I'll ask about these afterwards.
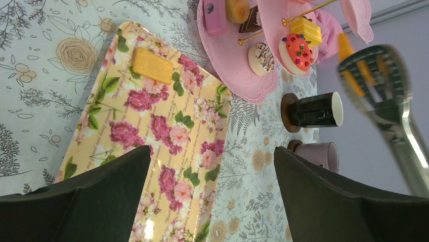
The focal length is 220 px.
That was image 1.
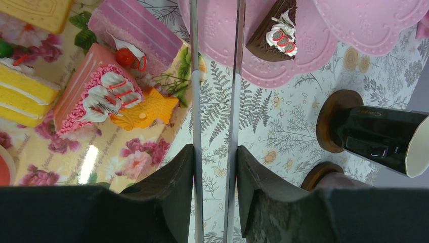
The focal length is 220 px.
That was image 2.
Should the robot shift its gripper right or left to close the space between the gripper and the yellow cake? left
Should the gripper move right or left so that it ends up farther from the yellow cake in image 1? left
